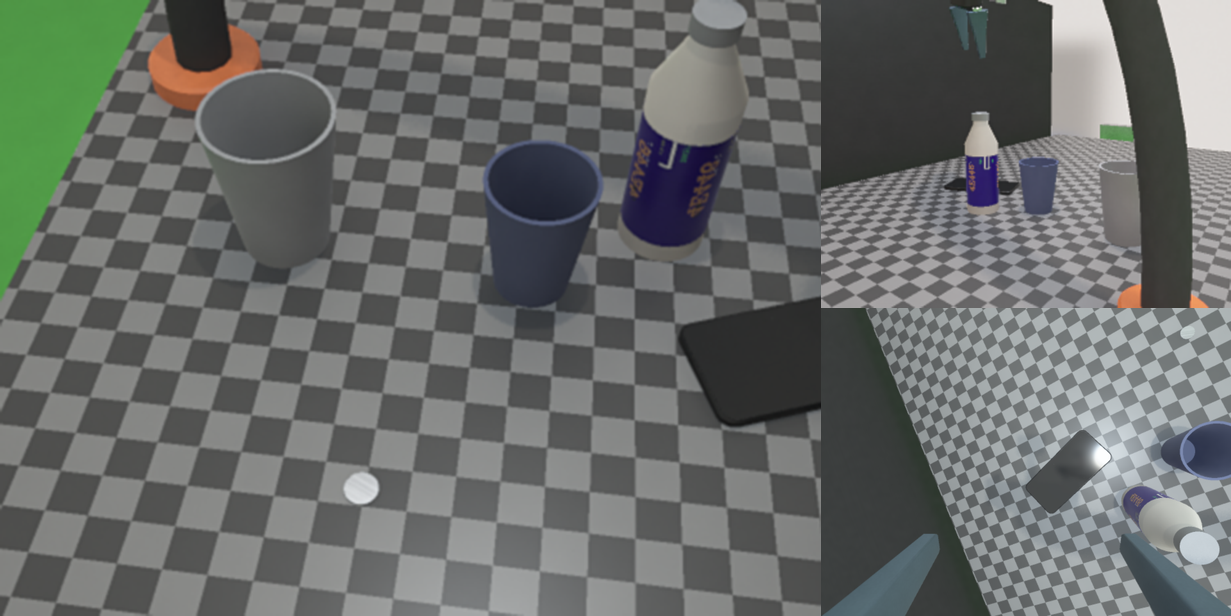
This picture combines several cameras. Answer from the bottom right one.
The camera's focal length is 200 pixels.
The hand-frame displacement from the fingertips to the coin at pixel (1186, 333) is 25.8 centimetres to the right, 18.5 centimetres up and 28.4 centimetres forward.
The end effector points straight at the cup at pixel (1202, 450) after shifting 27.1 centimetres to the right and 0.2 centimetres up.
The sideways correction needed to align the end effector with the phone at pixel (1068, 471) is 7.5 centimetres to the right.
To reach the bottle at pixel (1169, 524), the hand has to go right.
